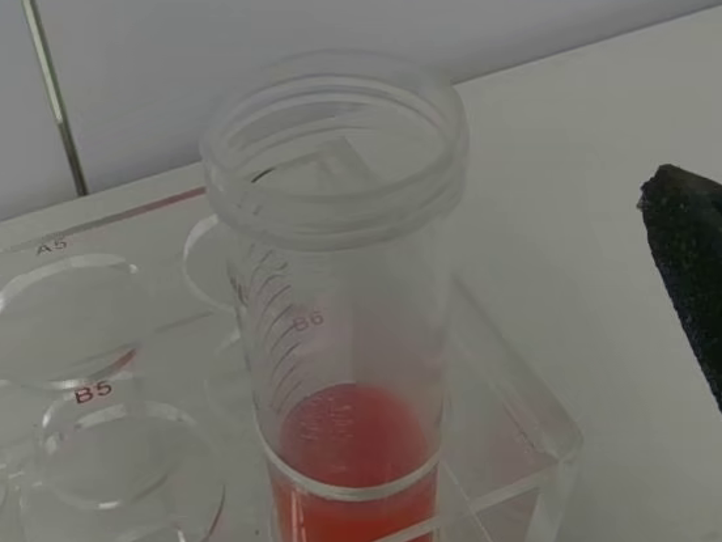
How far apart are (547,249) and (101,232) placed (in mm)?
140

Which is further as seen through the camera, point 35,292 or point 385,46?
point 385,46

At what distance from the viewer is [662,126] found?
1.039 feet

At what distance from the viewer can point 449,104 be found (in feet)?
1.05

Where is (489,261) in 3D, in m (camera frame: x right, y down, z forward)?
(0.039, -0.004, 0.269)

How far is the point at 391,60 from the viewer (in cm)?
31.2

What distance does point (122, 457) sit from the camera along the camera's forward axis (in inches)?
8.07

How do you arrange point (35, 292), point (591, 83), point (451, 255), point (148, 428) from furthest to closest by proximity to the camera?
point (591, 83) > point (451, 255) > point (35, 292) > point (148, 428)

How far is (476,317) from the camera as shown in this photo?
25.2 centimetres

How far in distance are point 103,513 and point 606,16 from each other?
276mm

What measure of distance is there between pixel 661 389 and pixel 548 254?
0.05m

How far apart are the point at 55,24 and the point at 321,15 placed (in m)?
0.09

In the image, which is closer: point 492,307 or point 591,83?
point 492,307

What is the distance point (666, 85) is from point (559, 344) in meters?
0.14

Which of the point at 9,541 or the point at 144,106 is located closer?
the point at 9,541

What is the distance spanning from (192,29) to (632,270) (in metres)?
0.15

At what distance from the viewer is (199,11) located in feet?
0.85

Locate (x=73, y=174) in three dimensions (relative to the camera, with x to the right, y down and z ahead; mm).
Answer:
(-98, -33, 276)

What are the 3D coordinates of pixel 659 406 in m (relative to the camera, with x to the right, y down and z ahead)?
(0.076, 0.034, 0.233)

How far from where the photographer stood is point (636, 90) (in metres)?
0.33

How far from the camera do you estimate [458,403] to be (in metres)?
0.23

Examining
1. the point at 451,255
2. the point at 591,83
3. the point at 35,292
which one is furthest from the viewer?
the point at 591,83

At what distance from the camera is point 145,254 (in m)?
0.25
